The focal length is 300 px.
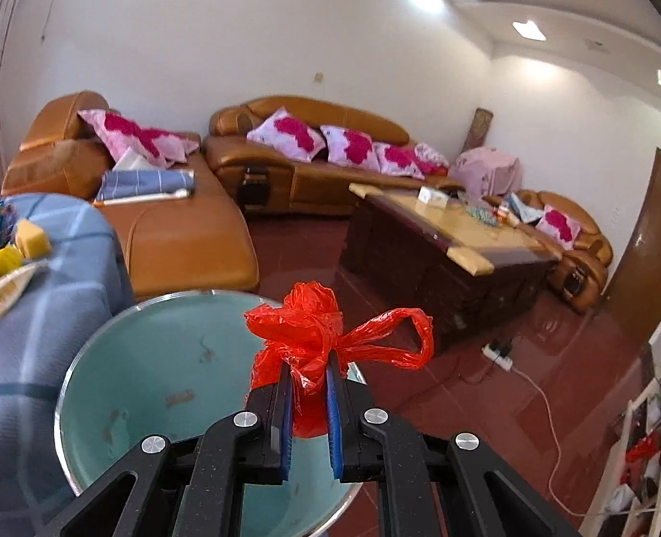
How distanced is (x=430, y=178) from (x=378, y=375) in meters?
2.14

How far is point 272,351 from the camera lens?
11.3cm

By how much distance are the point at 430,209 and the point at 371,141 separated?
4.466ft

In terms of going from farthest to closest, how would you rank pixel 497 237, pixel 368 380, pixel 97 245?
1. pixel 497 237
2. pixel 368 380
3. pixel 97 245

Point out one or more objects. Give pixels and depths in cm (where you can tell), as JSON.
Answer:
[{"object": "brown leather sofa", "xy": [172, 221], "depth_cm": 82.1}, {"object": "open teal trash bin", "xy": [153, 351], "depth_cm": 23.2}, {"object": "dark wooden coffee table", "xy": [444, 255], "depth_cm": 105.3}, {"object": "white cable", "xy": [556, 442]}, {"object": "knotted red plastic bag", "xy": [313, 327], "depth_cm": 11.5}]

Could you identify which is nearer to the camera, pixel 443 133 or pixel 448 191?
pixel 448 191

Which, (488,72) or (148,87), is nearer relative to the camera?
(148,87)

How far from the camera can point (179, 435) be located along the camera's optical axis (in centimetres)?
29.0

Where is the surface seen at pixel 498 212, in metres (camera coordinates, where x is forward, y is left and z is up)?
(1.653, -1.062, 0.363)

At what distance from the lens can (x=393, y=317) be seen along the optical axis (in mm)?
131

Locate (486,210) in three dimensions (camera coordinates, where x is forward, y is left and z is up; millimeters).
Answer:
(1637, -958, 364)

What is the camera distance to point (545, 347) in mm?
1402

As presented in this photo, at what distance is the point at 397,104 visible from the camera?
118.39 inches

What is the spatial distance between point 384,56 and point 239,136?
1.93 meters

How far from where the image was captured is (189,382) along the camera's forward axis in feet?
0.92

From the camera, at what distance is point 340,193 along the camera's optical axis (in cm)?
205.6

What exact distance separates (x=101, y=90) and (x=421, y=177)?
9.349 ft

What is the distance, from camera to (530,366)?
122.4 cm
